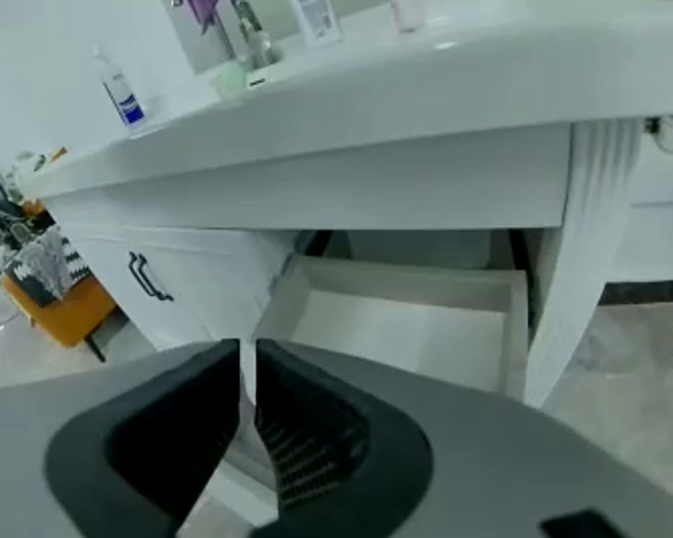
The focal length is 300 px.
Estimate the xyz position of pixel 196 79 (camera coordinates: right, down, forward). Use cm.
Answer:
(-35.3, -49.4, 63.6)

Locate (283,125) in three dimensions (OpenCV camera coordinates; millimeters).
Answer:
(-31, -89, 175)

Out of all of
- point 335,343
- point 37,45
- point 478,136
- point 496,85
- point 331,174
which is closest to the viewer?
point 496,85

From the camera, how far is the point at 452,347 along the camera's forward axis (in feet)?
1.11

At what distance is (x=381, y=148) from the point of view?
0.677ft

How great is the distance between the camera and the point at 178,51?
23.56 inches

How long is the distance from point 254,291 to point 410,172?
0.27 metres

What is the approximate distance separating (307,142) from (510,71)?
119 millimetres

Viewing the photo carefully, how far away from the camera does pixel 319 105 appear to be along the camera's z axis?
0.16 meters

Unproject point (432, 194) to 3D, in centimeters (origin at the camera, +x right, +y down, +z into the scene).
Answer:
(7.2, -5.2, 22.6)

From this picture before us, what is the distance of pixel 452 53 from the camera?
0.405 feet

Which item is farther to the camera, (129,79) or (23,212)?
(23,212)

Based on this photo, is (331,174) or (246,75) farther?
(246,75)

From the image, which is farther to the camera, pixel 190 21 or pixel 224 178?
pixel 190 21

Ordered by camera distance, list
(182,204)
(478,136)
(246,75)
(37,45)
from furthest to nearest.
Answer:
(37,45) > (246,75) > (182,204) > (478,136)

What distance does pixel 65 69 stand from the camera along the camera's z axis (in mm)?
719

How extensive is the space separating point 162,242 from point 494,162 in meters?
0.42

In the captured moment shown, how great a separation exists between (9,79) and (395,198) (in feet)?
7.07

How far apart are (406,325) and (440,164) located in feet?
0.68

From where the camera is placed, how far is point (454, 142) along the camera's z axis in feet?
0.63

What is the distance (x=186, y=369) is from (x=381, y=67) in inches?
6.25

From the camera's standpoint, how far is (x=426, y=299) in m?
0.36

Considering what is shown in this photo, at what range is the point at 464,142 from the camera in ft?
0.62
